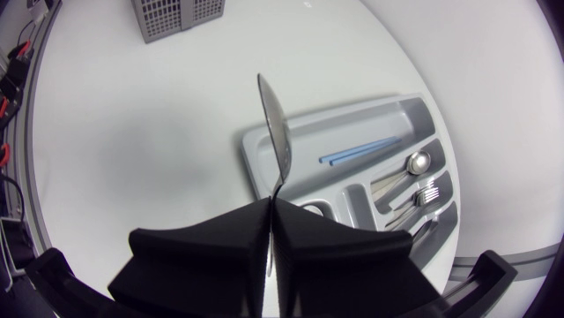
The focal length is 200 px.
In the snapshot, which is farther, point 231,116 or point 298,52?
point 298,52

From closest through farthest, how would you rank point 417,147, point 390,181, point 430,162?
point 417,147 < point 390,181 < point 430,162

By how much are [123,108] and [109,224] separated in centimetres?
14.8

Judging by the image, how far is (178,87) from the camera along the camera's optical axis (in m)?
0.235

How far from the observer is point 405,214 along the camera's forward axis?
0.917ft

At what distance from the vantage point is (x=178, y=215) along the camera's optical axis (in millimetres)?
195

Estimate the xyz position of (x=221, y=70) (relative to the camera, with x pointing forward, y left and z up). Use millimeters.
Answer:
(259, 73, 110)

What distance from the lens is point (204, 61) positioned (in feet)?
0.839

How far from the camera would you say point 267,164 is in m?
0.241

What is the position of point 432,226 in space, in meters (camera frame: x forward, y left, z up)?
(0.292, -0.323, -0.159)

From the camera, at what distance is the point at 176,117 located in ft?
0.735

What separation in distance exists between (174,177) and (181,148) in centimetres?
3.4

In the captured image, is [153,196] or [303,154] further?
[303,154]

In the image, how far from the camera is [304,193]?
0.221 meters

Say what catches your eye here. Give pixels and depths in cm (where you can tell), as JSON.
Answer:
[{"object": "fork", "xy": [426, 194], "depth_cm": 29.0}, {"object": "organizer", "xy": [256, 163], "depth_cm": 20.5}, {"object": "spoon", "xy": [414, 162], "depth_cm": 30.2}, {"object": "silver knife", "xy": [275, 132]}]

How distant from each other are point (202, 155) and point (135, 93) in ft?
0.434

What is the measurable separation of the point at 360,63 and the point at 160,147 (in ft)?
1.255

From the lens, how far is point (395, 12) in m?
0.413
